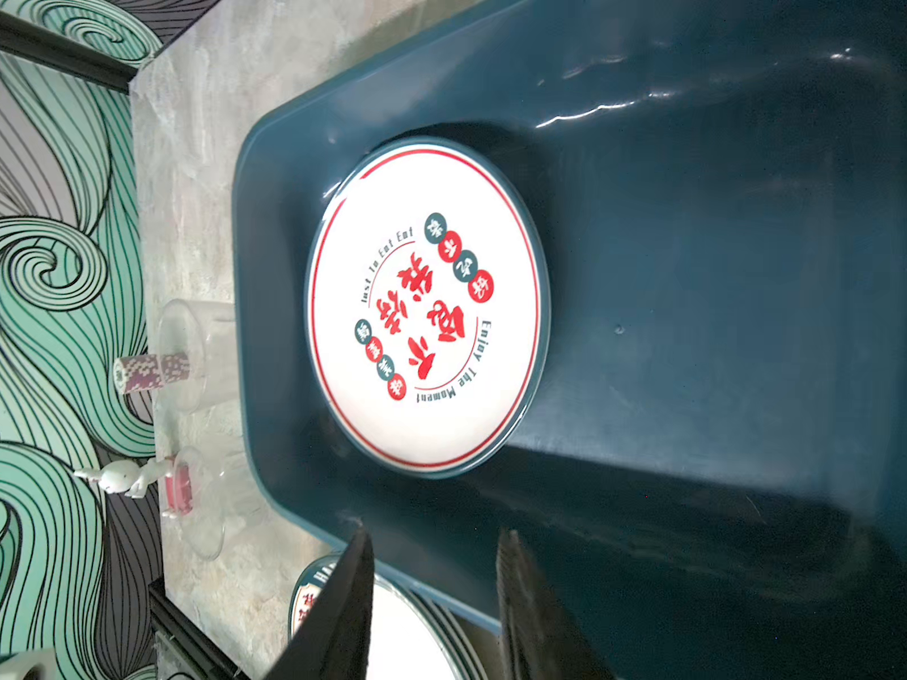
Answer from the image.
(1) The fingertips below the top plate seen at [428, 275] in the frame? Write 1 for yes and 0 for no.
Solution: 1
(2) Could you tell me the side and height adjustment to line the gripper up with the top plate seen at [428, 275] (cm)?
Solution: left 0.1 and up 0.9
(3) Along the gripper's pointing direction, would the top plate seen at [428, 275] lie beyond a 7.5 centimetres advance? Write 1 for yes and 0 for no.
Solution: 1
